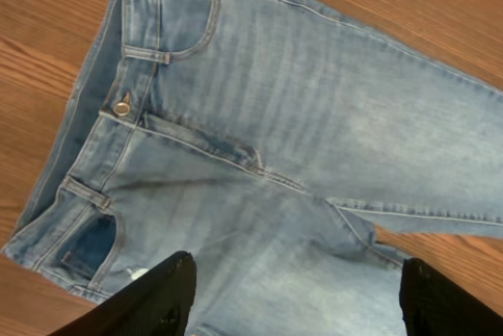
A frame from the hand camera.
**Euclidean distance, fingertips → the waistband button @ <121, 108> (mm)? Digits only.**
364

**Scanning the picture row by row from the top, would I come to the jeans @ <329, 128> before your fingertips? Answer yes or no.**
yes

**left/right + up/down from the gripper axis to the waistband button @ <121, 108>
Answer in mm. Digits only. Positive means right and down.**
-206, 53

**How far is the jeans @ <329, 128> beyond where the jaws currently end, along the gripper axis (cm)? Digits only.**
31.9

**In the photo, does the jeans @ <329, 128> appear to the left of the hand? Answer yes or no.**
no

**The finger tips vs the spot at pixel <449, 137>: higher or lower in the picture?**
lower

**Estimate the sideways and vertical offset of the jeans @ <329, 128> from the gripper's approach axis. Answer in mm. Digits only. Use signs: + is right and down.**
36, 87

